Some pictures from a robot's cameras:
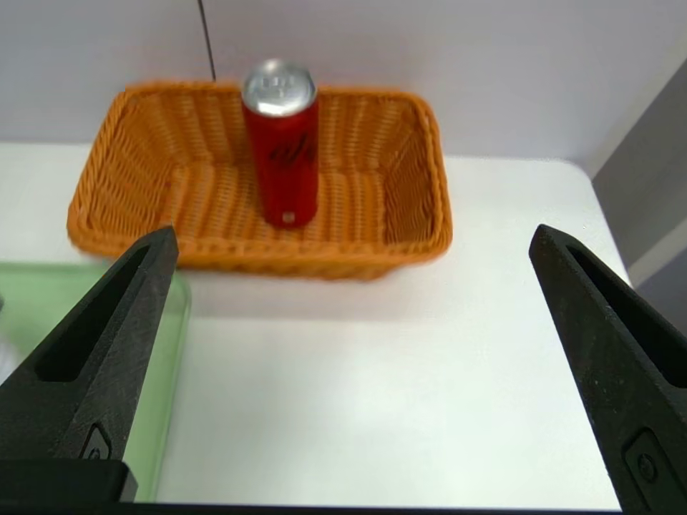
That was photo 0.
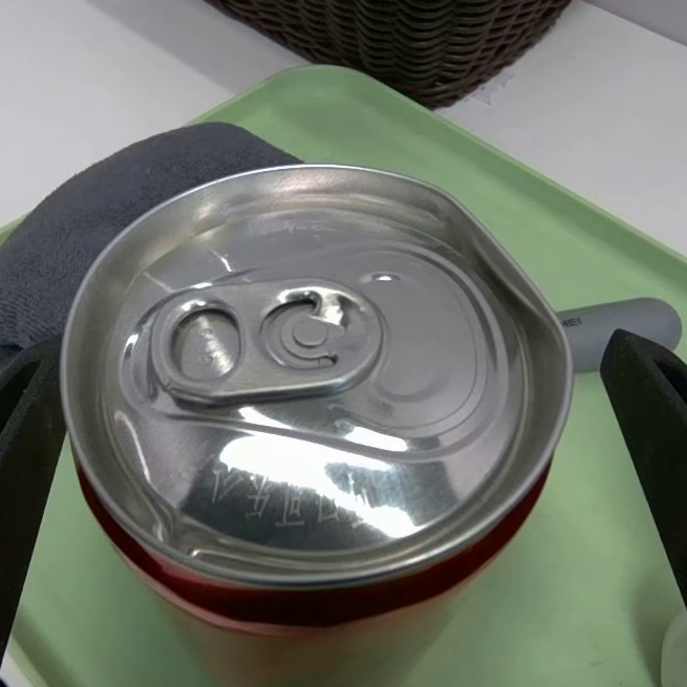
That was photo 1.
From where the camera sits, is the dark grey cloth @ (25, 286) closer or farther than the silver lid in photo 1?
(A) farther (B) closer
A

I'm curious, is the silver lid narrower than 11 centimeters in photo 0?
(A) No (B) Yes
B

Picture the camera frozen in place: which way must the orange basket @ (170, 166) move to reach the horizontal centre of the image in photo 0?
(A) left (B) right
B

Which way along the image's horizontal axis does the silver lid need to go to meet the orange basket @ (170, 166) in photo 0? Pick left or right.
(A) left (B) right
A

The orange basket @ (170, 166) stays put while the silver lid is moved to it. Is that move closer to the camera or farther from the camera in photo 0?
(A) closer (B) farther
B

